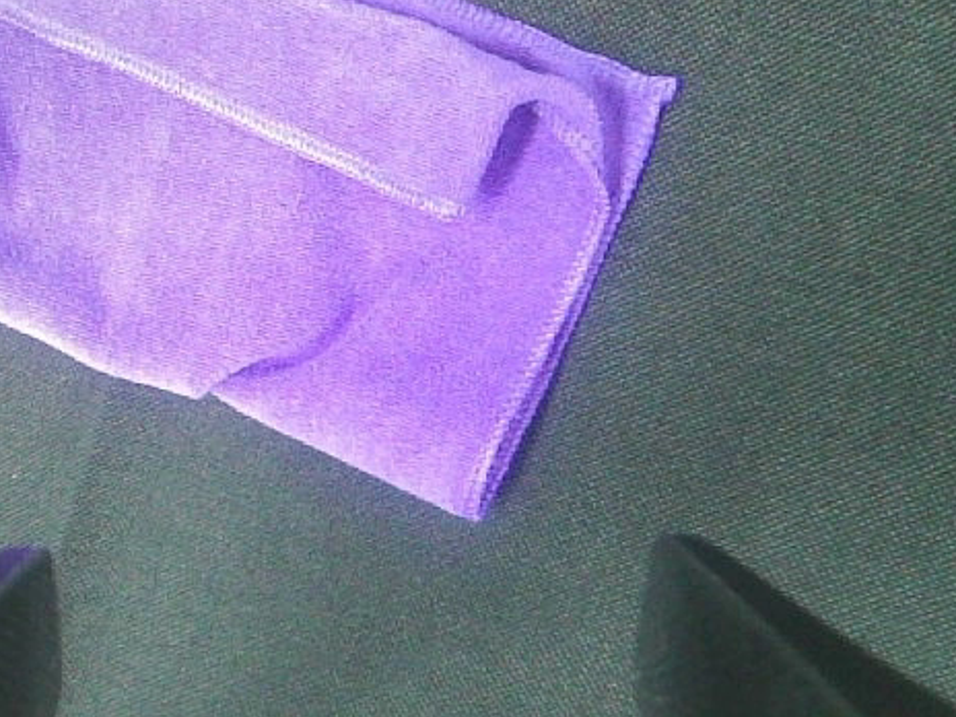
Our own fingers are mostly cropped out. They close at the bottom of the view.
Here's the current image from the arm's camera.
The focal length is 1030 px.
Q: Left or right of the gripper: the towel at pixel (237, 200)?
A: Looks like left.
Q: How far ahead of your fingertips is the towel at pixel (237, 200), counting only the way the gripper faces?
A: 21.3 centimeters.
